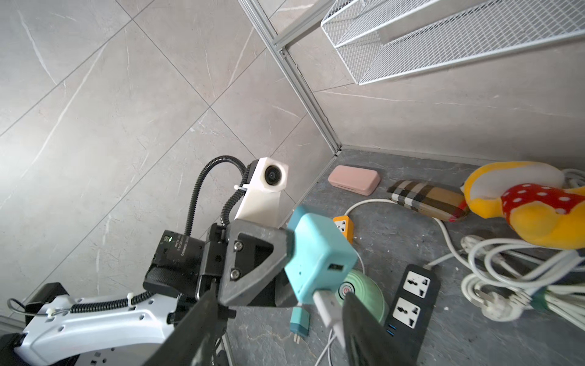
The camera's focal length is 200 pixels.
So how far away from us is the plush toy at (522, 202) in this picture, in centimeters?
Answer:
27.8 cm
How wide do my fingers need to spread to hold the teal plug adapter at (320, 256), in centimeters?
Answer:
4.2 cm
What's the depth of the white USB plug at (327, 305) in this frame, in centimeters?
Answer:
11.0 cm
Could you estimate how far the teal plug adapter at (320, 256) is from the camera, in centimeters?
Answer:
11.1 cm
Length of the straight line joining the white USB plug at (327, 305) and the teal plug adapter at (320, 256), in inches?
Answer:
1.0 in
